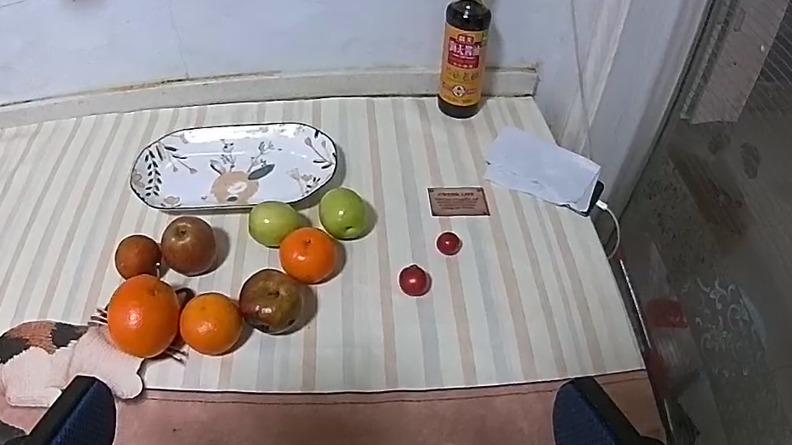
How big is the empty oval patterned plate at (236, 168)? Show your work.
True span ≈ 28.4 cm
Edges: (129, 175), (339, 162)
Apparent span = √((339 - 129)² + (175 - 162)²) = 210 px
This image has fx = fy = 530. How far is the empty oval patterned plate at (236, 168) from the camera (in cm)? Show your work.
Distance = focal length · true span / apparent span = 530 · 28.4 / 210 = 71.7 cm
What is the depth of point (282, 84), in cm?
78.9
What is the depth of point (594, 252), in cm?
59.8
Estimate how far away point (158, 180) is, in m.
0.690
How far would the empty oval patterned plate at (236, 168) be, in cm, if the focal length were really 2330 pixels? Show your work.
Distance = focal length · true span / apparent span = 2330 · 28.4 / 210 = 315.1 cm
